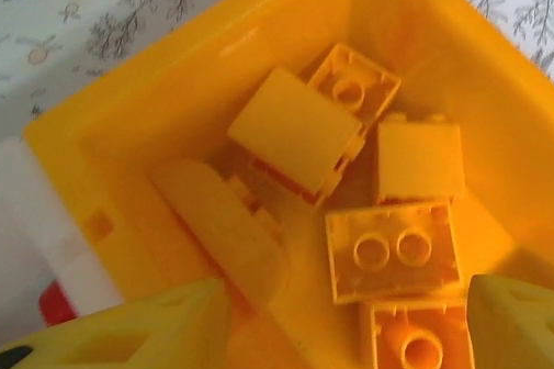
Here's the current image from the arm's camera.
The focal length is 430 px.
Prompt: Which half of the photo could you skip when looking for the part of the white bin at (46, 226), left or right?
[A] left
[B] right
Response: [B]

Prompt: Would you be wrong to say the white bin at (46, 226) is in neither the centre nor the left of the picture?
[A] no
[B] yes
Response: [B]

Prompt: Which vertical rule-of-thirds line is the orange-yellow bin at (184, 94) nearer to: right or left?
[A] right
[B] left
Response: [B]

